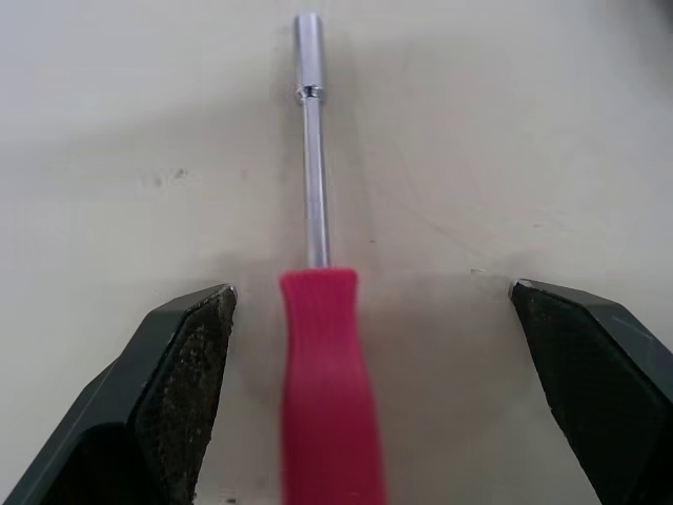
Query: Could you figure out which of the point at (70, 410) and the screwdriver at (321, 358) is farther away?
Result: screwdriver at (321, 358)
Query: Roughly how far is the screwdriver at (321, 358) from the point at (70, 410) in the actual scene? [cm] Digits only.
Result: 4.5
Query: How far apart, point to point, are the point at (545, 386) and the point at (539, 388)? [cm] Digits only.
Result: 0.7
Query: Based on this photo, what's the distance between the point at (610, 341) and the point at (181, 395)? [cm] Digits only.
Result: 7.1
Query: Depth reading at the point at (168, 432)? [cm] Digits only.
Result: 6.3
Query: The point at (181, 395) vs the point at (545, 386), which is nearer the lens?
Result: point at (181, 395)
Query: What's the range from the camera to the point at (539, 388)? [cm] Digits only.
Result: 9.6
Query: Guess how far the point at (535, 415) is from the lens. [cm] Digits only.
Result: 9.3
